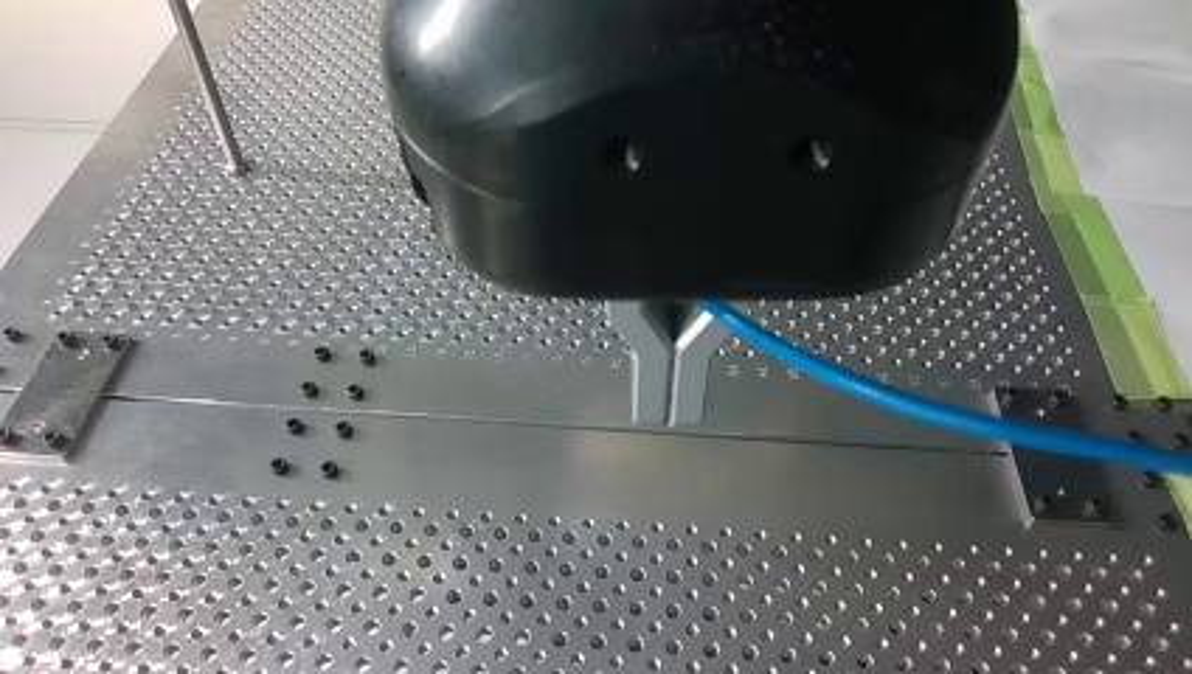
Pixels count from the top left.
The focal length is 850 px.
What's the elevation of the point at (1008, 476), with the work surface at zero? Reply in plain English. Its height is 0 cm.
